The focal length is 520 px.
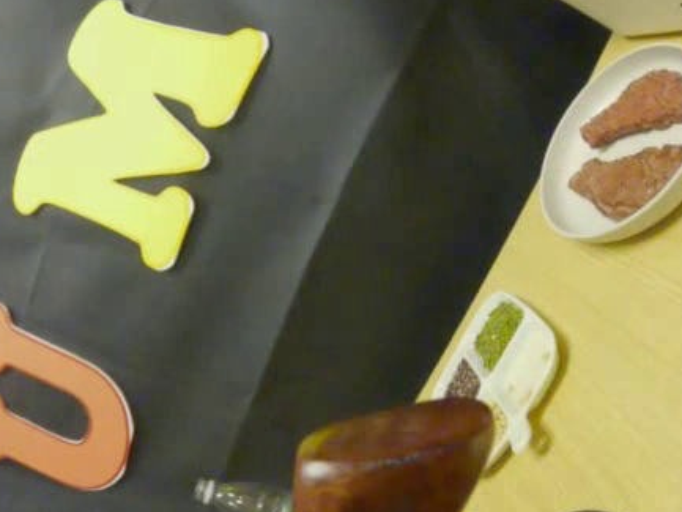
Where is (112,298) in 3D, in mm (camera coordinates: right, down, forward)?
(-316, 58, 647)

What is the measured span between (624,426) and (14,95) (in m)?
0.862

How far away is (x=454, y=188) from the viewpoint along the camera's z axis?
0.617 m

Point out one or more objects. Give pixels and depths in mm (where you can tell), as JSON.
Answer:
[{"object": "brown wooden spoon", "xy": [385, 511], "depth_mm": 64}, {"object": "clear bottle", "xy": [244, 501]}, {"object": "small divided dish", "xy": [501, 361], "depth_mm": 445}]

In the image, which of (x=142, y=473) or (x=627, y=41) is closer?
(x=627, y=41)

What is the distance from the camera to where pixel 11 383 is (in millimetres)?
640

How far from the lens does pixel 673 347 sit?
0.884 feet

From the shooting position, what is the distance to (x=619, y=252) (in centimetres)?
36.7

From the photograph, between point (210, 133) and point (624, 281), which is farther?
point (210, 133)

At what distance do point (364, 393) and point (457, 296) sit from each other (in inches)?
7.45

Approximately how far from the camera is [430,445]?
67 millimetres

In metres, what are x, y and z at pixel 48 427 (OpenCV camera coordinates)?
(-0.458, 0.278, 0.641)

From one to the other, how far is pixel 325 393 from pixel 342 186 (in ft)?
0.998

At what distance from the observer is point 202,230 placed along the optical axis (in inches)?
25.21

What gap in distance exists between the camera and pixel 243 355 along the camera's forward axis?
2.122 feet

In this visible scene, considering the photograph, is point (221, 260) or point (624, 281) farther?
point (221, 260)

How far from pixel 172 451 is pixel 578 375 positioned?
0.566 meters

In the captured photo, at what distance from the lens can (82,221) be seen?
64.3 cm
